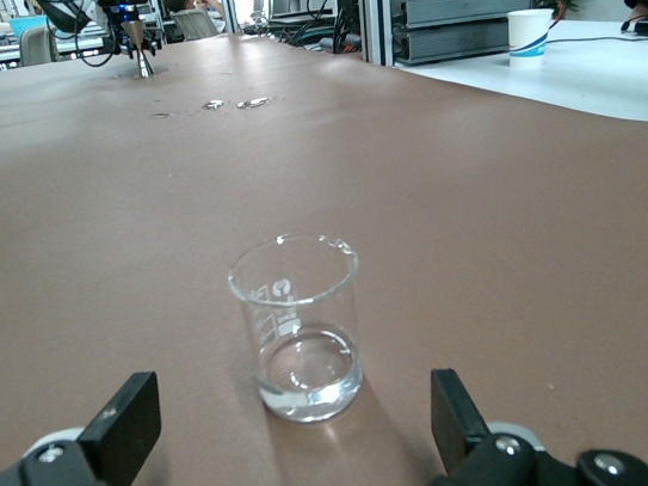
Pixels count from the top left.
Swinging the camera right or left would put the small silver jigger @ x=135, y=26 farther from the centre of view. Which is it?
Answer: Right
To crop this photo so the small silver jigger @ x=135, y=26 stays in but the cup @ x=294, y=282 is cut off, which side should I trim from, right or left?
Answer: Right
With view-space z negative in front of the camera, would the small silver jigger @ x=135, y=26 or the cup @ x=294, y=282 have a z of greater magnitude? Answer the small silver jigger @ x=135, y=26 or the cup @ x=294, y=282.
Answer: The small silver jigger
